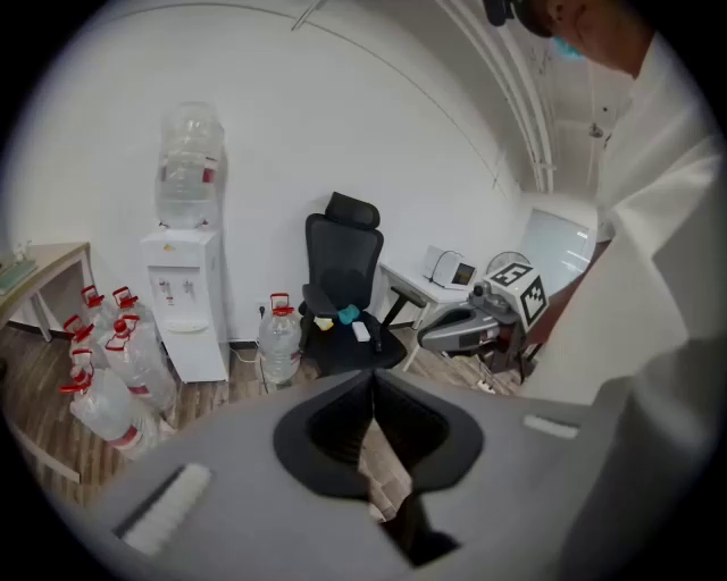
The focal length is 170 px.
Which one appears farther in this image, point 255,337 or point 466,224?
point 466,224

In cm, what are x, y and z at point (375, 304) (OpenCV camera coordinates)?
(8.6, 12.9, 144.3)

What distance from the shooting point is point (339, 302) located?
3.459 ft

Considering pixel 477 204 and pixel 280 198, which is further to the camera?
pixel 477 204

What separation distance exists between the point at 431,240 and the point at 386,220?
1.634ft

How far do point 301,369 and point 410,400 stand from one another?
1.217 meters

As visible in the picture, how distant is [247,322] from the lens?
1002 mm

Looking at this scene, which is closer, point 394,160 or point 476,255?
point 394,160

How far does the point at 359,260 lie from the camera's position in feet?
3.449

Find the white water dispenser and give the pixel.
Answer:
(183, 301)

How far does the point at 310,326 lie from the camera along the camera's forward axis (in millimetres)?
727

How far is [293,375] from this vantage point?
1.001 metres

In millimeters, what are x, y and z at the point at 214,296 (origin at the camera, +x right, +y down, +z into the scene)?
(-718, 34, 661)

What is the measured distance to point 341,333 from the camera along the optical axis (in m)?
0.920

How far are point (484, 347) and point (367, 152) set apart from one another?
1126 millimetres

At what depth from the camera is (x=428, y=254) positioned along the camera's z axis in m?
1.260

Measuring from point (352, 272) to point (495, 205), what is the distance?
2.070m

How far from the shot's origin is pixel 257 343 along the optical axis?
109.0 cm
